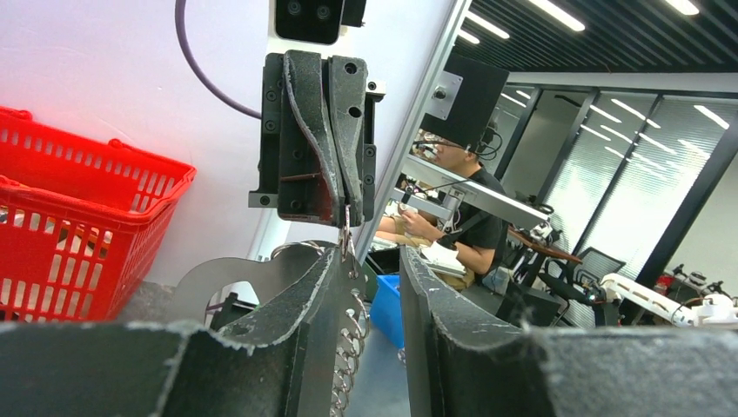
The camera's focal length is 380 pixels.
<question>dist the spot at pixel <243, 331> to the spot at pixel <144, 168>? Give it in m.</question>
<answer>It comes to 0.776 m.</answer>
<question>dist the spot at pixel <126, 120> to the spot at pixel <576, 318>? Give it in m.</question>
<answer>It comes to 4.335 m.</answer>
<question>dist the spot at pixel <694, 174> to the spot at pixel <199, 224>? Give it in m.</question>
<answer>It comes to 4.695 m.</answer>
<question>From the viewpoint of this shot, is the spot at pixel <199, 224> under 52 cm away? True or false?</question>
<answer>False.</answer>
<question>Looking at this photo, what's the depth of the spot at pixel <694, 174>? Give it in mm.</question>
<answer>About 3773 mm.</answer>
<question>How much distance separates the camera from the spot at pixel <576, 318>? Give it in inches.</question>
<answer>Roughly 154.4 in.</answer>
